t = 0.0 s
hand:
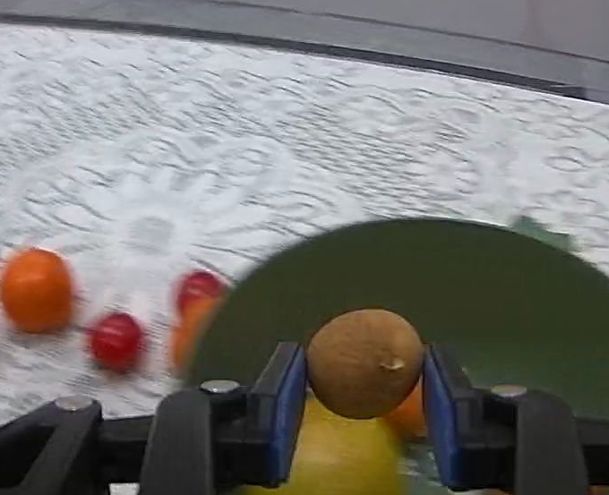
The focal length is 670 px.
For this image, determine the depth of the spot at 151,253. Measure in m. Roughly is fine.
I'd say 0.39 m.
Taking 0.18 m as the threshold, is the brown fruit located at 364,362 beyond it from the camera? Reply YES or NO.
NO.
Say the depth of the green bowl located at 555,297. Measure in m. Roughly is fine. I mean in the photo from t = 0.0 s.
That's 0.29 m.
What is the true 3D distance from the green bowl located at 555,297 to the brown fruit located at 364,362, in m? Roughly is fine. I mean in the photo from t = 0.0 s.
Best guess: 0.18 m.
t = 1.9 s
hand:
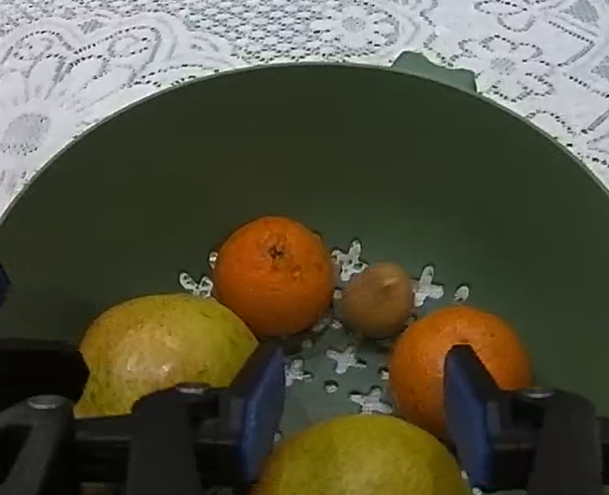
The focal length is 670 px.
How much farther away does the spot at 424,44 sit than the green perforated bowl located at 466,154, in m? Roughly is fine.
Around 0.16 m, I think.
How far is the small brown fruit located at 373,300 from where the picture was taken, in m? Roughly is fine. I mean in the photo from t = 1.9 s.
Roughly 0.24 m.
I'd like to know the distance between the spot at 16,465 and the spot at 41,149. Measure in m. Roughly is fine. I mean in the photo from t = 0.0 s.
I'd say 0.44 m.
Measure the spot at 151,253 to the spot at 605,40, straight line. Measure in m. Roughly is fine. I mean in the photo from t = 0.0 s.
It comes to 1.61 m.
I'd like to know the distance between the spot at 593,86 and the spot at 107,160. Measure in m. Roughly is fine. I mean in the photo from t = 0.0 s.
Looks like 1.43 m.
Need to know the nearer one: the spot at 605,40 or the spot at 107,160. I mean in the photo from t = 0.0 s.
The spot at 107,160, by the look of it.
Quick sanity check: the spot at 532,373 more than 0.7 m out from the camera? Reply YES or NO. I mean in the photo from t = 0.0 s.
NO.
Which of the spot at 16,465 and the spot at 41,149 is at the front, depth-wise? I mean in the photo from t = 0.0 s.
The nearer one is the spot at 16,465.
